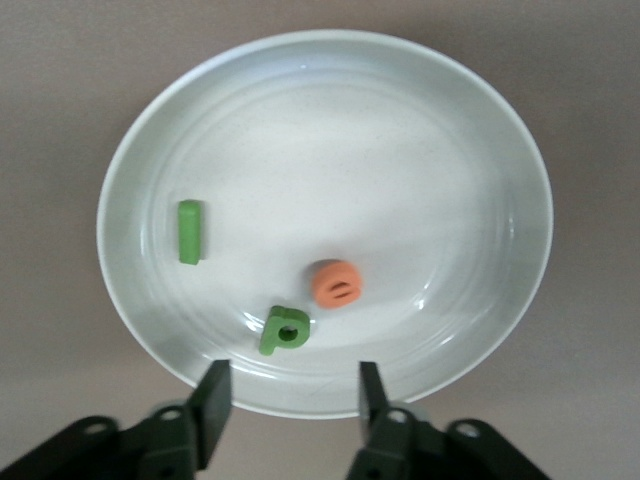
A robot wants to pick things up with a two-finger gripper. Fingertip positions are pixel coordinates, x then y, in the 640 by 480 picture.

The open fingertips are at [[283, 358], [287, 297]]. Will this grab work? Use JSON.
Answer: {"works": false, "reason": "slips"}

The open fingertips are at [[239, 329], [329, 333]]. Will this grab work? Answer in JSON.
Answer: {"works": true}

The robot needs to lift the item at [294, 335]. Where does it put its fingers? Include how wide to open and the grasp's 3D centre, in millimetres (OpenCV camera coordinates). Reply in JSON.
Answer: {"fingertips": [[242, 325], [325, 339]], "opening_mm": 47, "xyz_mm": [-21, 50, 214]}

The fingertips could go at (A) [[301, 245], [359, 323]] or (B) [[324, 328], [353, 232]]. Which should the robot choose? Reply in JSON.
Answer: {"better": "A", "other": "slips"}

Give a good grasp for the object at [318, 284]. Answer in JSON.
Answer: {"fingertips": [[303, 242], [368, 320]]}

